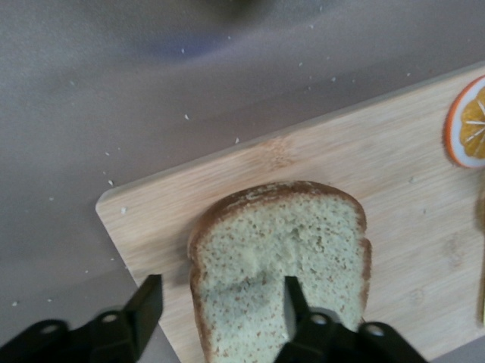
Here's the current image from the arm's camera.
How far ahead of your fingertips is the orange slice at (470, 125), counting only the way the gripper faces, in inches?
0.9

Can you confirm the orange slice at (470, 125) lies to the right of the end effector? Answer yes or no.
Yes.

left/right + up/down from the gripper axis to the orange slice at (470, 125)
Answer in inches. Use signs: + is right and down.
(5.9, -3.6)

